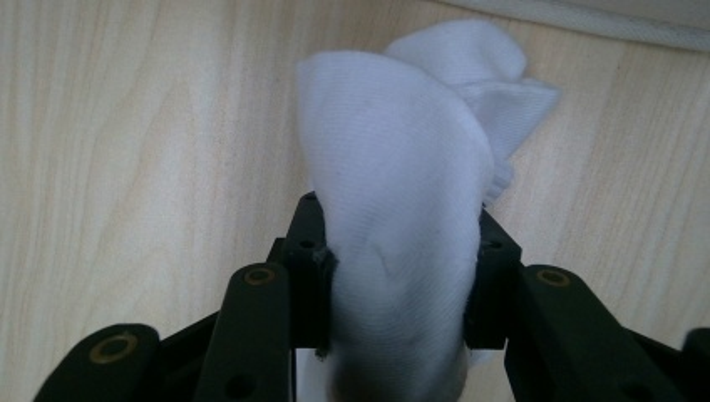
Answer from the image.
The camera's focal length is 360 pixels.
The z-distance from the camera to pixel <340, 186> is 0.081 metres.
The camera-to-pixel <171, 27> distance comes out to 0.121 metres.
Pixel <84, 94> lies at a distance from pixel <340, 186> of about 0.108 metres.
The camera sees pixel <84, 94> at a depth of 0.127 metres.
